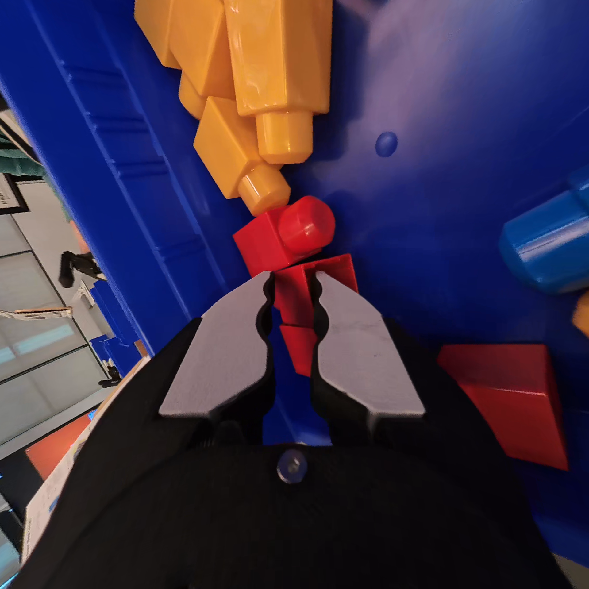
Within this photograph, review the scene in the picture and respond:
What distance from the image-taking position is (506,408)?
3.65 inches

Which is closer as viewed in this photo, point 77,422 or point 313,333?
point 313,333

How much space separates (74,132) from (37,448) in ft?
11.544

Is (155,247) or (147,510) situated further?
(155,247)

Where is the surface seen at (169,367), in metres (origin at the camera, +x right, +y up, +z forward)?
(-0.037, -0.022, 0.074)

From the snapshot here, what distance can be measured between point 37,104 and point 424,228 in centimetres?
17.9

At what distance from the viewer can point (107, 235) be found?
119mm

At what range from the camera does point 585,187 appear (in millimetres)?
65

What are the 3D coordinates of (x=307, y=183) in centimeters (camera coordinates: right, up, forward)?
(0.7, 6.4, 14.2)

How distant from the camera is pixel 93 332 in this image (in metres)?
3.651

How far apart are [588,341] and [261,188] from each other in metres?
0.150

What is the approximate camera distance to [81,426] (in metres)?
2.416

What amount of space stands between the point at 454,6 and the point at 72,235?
4714 millimetres

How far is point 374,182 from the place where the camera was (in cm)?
11.9

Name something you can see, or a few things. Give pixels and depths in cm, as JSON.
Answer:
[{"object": "blue bin", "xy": [446, 223], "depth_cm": 10.7}, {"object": "red block", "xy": [293, 296], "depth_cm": 13.3}]

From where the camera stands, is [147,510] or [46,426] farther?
[46,426]

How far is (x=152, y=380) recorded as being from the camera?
7.0 centimetres

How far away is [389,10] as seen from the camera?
0.301 feet
